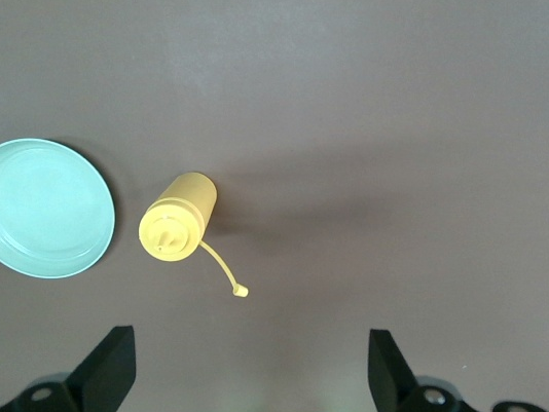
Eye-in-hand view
Q1. Please report how much more distance separates the camera from the spot at column 395, row 233 than from the spot at column 135, row 4. I need it in m.
A1. 0.091

Q2. The spot at column 102, row 401 further away than the spot at column 260, row 6? (yes/no)
A2. No

Q3. In three-dimensional space, how far apart are the spot at column 135, row 4 and the spot at column 357, row 241? I need it in m.
A3. 0.437

Q4. please estimate depth for the spot at column 357, row 241
I need it in m.
A4. 0.586

